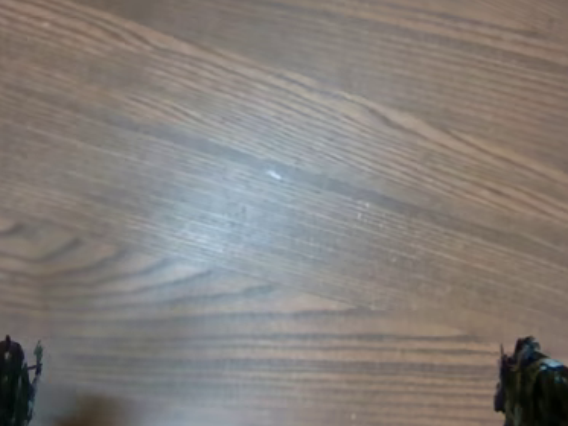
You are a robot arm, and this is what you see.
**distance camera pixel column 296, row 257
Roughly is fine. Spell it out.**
three hundred eighty-one millimetres

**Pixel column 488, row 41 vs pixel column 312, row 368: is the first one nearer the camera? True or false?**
false

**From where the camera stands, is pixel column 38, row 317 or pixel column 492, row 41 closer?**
pixel column 38, row 317

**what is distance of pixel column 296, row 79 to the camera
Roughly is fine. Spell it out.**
three hundred ninety millimetres

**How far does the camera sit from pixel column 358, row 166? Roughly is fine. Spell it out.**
four hundred millimetres

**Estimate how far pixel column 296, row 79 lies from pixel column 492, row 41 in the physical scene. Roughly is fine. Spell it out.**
one hundred ninety-four millimetres

